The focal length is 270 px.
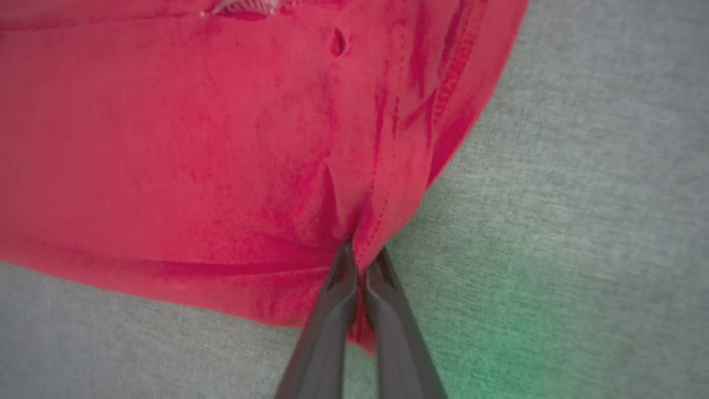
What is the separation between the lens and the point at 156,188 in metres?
0.103

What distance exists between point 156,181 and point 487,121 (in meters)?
0.119

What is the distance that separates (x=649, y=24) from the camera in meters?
0.080

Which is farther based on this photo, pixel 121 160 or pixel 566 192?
pixel 121 160

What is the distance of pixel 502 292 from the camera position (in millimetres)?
87

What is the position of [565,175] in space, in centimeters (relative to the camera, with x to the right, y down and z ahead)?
(6.5, -0.7, 8.3)

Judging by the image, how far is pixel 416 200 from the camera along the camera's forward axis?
8.4 cm

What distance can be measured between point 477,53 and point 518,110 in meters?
0.022

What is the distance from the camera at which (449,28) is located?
0.081 m

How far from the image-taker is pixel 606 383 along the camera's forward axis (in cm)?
8.3

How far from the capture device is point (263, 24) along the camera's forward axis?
0.306 feet

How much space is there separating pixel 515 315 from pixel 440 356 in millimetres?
28

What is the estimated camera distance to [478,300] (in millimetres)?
88

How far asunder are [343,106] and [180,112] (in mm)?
62

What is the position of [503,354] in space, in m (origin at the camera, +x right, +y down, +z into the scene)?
(0.048, 0.051, 0.087)

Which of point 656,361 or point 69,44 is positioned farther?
point 69,44

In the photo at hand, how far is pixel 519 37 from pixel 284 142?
8.2cm

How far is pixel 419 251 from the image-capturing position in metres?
0.090

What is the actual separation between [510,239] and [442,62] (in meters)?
0.058

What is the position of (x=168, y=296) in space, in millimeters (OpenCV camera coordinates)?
(-71, 38, 103)
